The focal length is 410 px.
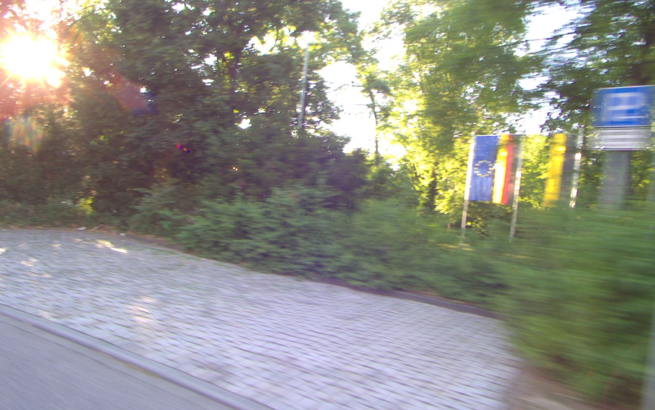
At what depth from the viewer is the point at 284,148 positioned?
425 inches

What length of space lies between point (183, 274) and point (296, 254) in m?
2.59

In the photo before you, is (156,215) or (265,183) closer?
(265,183)

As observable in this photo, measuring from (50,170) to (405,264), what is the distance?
39.8 feet

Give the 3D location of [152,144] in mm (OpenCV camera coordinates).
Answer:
(-5571, -1838, 12987)

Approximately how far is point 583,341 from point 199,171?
1510cm

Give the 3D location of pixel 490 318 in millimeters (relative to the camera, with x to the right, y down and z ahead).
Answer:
(2768, 1850, 6890)

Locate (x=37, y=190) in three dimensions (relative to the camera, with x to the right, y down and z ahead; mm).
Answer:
(-9591, -449, 13331)

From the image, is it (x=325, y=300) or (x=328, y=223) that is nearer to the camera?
(x=325, y=300)

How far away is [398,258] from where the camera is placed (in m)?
8.53

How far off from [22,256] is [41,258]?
32 centimetres

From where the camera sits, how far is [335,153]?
36.7 feet

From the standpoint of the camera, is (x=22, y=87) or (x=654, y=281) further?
(x=22, y=87)

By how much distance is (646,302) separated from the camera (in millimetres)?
3616

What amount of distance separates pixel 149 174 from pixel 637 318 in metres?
16.0

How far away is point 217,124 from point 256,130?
76.6 inches

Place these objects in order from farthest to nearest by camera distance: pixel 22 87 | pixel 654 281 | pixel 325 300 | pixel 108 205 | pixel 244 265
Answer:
pixel 108 205, pixel 22 87, pixel 244 265, pixel 325 300, pixel 654 281

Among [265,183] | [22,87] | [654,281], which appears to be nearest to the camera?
[654,281]

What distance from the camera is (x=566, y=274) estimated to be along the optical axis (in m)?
4.13

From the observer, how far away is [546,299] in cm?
407

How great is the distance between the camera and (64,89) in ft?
44.8

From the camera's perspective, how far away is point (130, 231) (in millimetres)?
13901

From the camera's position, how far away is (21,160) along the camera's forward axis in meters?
12.9
